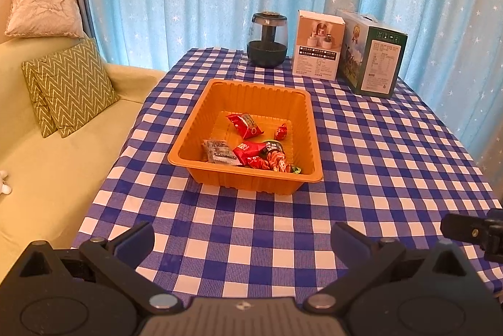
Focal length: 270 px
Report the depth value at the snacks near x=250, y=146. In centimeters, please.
roughly 45.2 cm
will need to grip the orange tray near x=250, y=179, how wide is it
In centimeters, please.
roughly 21.7 cm
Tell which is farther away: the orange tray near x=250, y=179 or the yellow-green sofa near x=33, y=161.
the yellow-green sofa
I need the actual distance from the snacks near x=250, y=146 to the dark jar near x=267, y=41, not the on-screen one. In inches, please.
roughly 18.8 in
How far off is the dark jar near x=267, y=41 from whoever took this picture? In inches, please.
roughly 30.7 in
